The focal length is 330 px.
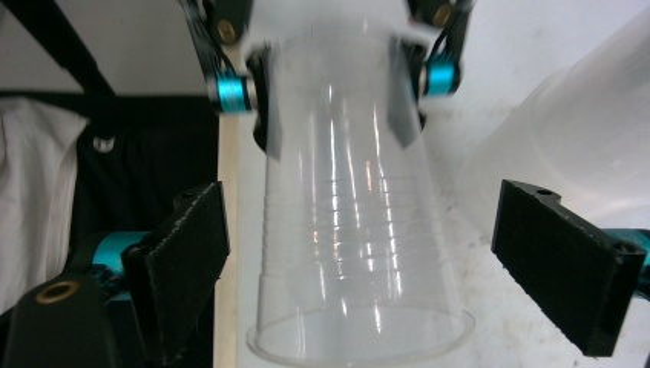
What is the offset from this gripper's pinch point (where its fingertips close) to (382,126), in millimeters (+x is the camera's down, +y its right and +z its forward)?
(-26, 11, 1)

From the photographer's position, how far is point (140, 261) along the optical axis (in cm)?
6.3

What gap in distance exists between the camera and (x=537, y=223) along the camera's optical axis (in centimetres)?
8.4

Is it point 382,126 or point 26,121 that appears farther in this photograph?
point 26,121

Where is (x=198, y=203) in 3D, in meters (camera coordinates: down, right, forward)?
(0.005, -0.032, 0.083)

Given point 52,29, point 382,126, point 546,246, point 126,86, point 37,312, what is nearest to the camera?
point 37,312

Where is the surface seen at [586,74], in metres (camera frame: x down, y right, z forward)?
(-0.042, 0.101, 0.128)

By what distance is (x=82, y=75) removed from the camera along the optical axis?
1.704ft

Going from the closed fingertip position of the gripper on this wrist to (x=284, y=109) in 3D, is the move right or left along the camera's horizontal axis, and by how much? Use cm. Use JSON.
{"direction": "left", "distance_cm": 2.2}

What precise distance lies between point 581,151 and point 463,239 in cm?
10.3

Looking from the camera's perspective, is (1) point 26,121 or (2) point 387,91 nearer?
(2) point 387,91

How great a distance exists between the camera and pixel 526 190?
89 millimetres

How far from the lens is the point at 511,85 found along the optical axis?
0.859ft

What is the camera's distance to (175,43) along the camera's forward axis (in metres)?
1.076

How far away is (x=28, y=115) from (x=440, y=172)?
39.9 centimetres

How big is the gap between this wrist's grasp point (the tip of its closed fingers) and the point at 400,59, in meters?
0.056

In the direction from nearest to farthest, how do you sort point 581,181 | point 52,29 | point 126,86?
point 581,181, point 52,29, point 126,86

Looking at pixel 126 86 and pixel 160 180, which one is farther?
pixel 126 86

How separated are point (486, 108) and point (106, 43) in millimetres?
1242

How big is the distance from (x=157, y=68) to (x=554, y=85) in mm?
1144

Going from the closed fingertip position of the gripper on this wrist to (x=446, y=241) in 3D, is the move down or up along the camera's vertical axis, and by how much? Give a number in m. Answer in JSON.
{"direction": "down", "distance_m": 0.031}

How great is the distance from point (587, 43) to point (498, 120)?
0.380 feet

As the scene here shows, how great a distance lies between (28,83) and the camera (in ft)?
3.193

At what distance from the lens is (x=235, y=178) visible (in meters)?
0.232

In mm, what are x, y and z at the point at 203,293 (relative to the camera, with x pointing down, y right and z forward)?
(28, -31, 84)

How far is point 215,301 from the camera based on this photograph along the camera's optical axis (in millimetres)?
205

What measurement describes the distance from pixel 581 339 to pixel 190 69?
114.6 centimetres
